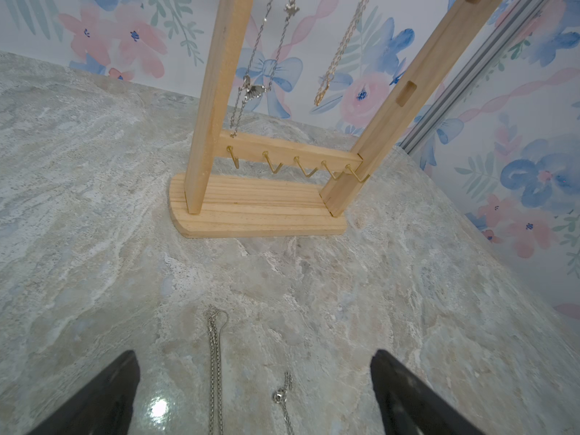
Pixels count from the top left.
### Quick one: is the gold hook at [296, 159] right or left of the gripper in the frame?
Right.

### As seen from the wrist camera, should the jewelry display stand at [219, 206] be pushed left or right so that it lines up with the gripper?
Right.

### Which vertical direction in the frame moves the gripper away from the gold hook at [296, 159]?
Down.

